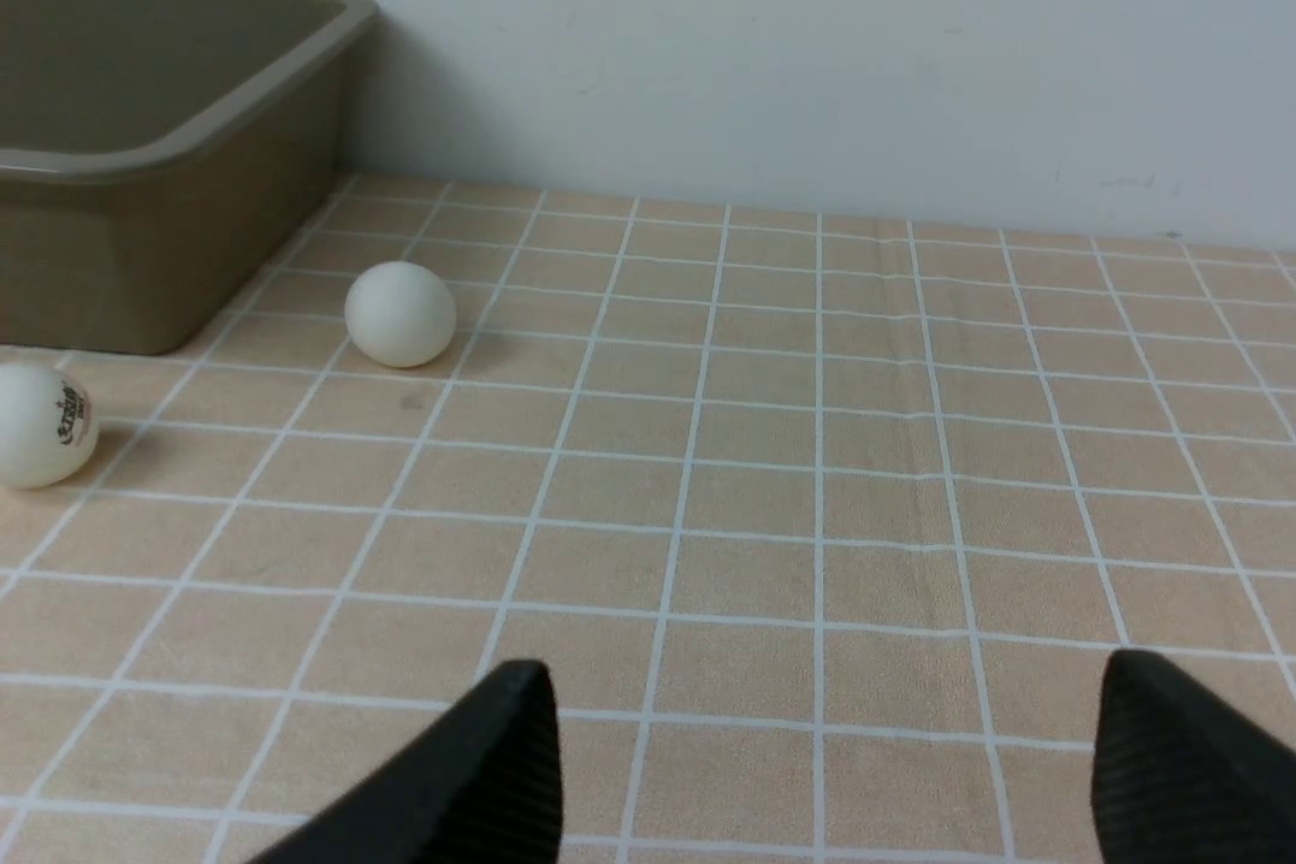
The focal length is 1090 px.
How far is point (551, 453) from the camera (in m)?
0.394
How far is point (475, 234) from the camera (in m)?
0.525
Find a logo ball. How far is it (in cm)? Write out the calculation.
Position in the image: (41, 425)
Opposite edges: (49, 367), (49, 485)
Size in pixels = 485 - 367 = 118 px
Physical size ≈ 3.7 cm
Distance from the camera = focal length * physical size / size in pixels = 1090 * 3.7 / 118 = 34.2 cm
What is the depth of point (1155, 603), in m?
0.355
